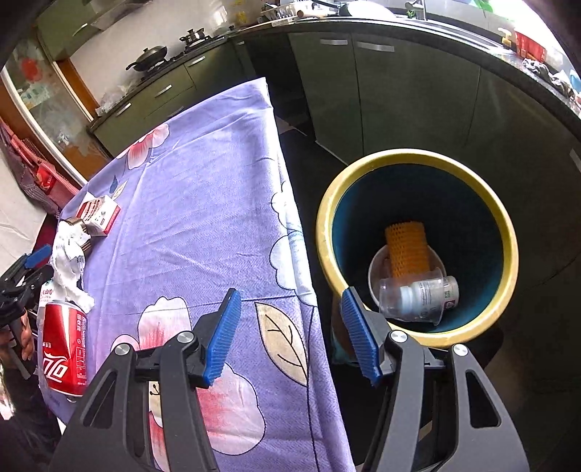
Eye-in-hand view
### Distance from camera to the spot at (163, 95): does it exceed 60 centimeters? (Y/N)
Y

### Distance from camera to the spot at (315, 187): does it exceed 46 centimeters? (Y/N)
Y

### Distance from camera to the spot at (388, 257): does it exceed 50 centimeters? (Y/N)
N

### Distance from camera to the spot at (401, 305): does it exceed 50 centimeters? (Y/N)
N

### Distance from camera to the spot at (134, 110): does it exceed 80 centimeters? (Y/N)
Y

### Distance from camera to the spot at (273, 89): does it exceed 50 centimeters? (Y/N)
Y

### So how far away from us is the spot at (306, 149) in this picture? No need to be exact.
125 centimeters

